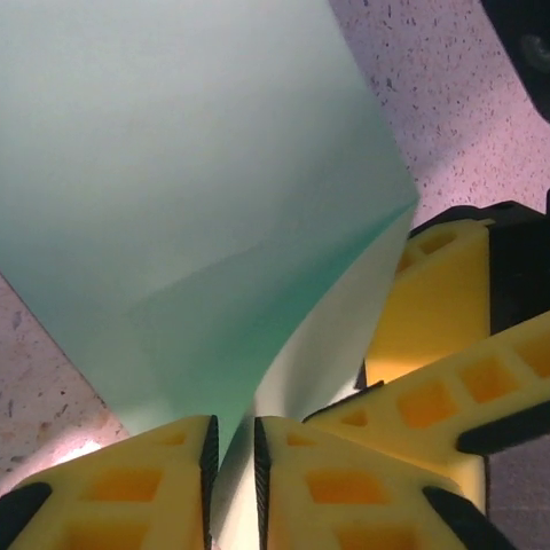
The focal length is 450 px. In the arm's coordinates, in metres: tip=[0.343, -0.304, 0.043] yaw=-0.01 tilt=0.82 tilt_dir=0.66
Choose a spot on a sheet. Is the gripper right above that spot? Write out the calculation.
Sheet: at (150, 149)
Spot straight below the gripper: (163, 406)
Offset right in the image ≈ -0.006 m
Offset up in the image ≈ 0.065 m
Image right, in the arm's axes = (cos(yaw), sin(yaw)) = (cos(-0.01), sin(-0.01)) = (1.000, -0.010)
Image up, in the arm's axes = (-sin(yaw), cos(yaw)) = (0.010, 1.000)
Move = offset right × image right + offset up × image up = -0.006 × (1.000, -0.010) + 0.065 × (0.010, 1.000) = (-0.005, 0.065) m
Target = tip + move = (0.343, -0.304) + (-0.005, 0.065) = (0.338, -0.239) m
Distance to move = √((-0.005)² + 0.065²) = 0.065 m
Lined up (within 0.02 m)? 0.065 ≥ 0.02, so no
